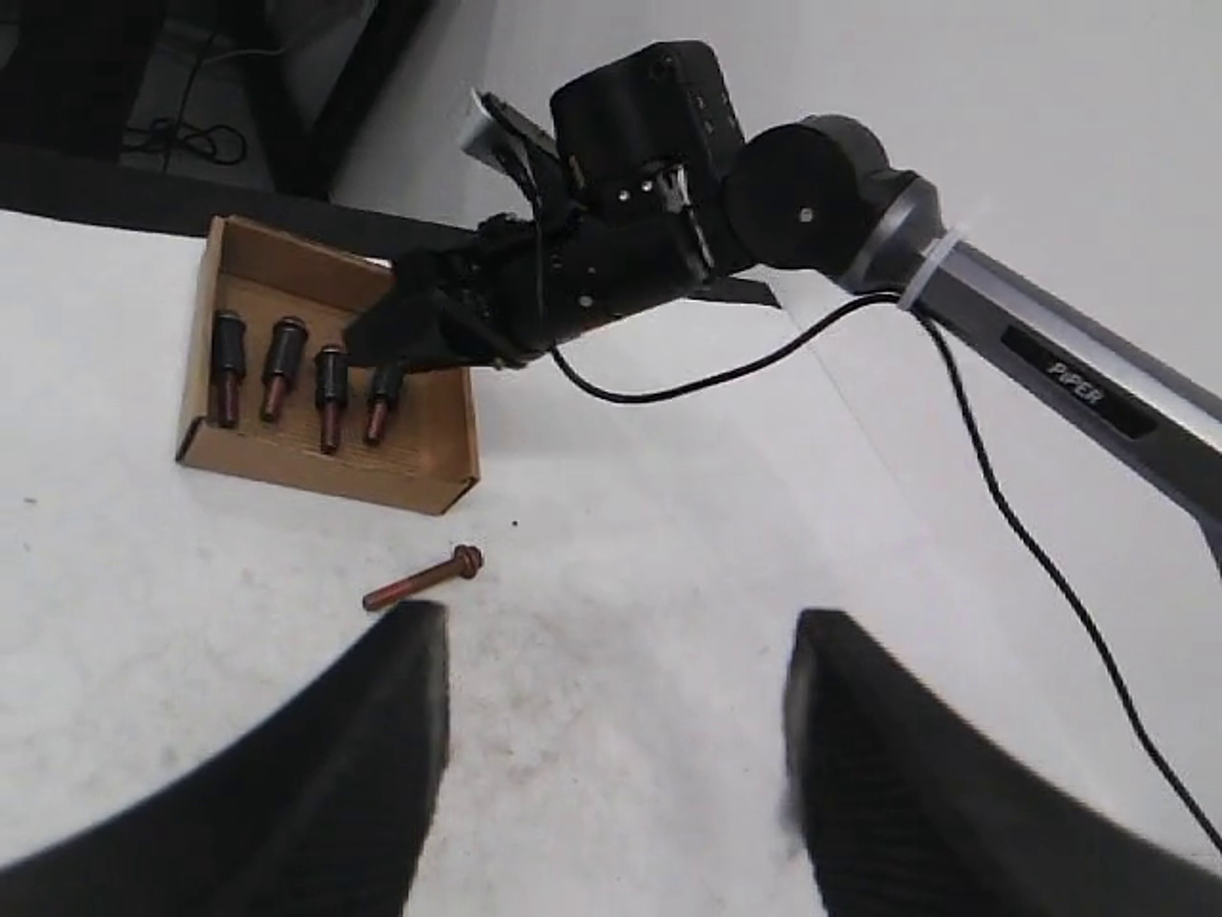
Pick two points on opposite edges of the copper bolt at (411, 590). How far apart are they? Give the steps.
True size ≈ 6.9 cm
Opposite edges: (371, 612), (480, 554)
Apparent size = sqrt((480 - 371)^2 + (612 - 554)^2) = 123 px
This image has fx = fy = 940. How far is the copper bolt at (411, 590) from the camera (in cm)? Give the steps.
Distance from the camera = focal length * true size / apparent size = 940 * 6.9 / 123 = 52.7 cm
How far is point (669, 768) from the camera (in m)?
0.540
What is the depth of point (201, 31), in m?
1.959
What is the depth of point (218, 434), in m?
0.465
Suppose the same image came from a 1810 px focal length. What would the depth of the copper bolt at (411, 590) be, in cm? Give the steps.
Distance from the camera = focal length * true size / apparent size = 1810 * 6.9 / 123 = 101.5 cm
